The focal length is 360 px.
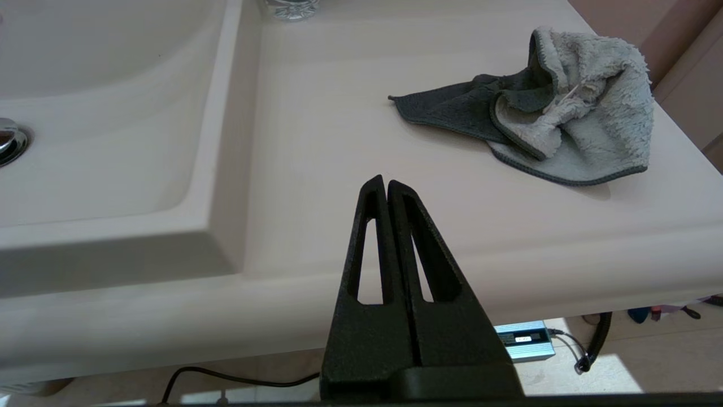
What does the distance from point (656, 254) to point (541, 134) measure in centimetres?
11.6

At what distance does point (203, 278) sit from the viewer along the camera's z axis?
235mm

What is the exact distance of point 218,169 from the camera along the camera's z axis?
0.738 feet

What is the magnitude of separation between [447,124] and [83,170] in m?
0.336

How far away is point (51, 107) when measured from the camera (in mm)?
414

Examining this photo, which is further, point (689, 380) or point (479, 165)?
point (689, 380)

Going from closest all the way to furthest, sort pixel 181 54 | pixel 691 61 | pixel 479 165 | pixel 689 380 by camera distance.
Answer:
pixel 479 165
pixel 181 54
pixel 691 61
pixel 689 380

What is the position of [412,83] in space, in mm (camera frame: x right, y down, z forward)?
(50, -116, 344)

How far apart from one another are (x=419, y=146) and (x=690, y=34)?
628mm

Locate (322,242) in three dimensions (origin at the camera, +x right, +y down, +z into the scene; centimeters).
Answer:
(-2.7, 2.7, 25.2)

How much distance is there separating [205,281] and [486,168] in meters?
0.223

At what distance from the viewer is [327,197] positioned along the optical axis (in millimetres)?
273

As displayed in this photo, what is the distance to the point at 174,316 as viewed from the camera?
22.5 cm

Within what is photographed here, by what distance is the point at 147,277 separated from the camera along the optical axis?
0.227 metres

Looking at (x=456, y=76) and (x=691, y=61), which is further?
(x=691, y=61)

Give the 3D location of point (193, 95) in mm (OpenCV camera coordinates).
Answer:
(-168, -109, 363)

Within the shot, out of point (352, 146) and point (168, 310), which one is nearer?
point (168, 310)

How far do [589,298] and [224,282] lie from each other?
254mm

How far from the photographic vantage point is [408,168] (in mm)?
287

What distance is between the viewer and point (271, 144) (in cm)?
30.4

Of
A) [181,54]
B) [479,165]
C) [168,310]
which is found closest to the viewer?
[168,310]

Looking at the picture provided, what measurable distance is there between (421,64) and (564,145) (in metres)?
0.156

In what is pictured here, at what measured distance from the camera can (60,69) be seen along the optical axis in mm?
411
